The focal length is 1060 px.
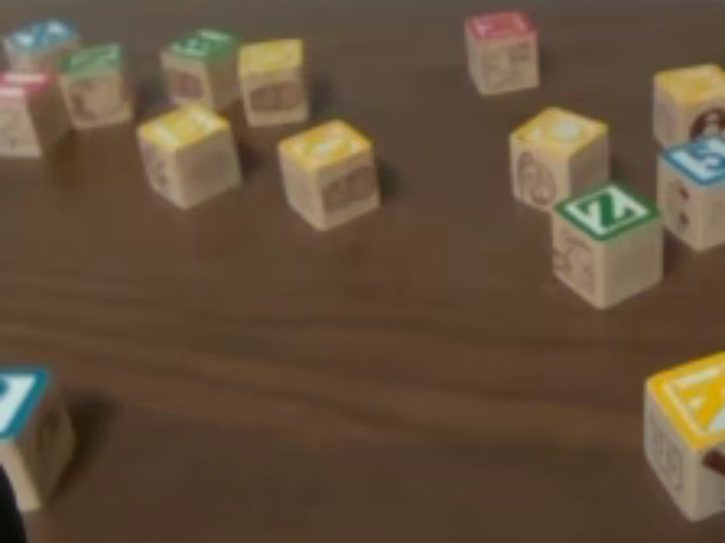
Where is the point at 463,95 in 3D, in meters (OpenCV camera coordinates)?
(0.051, -0.087, 0.518)

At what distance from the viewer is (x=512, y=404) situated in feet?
1.135

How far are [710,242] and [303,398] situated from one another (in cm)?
16.2

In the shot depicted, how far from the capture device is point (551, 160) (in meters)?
0.411

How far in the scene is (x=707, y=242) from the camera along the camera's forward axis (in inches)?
15.39

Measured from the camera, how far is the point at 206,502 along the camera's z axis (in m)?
0.335

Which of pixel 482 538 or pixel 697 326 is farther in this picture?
pixel 697 326

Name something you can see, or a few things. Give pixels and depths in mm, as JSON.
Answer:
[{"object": "lone yellow cube", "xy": [713, 434], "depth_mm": 284}]

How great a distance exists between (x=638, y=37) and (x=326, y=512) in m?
0.337

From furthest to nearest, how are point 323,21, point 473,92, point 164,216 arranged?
point 323,21, point 473,92, point 164,216

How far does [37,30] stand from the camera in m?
0.567

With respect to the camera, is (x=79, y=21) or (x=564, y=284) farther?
(x=79, y=21)

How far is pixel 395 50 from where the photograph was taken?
56.9cm

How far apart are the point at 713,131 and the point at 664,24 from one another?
14.5cm

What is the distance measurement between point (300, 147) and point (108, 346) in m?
0.106

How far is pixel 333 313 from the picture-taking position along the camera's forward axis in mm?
397

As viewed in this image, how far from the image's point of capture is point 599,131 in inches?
16.38

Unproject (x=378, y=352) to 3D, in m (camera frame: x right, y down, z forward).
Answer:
(0.007, 0.028, 0.376)
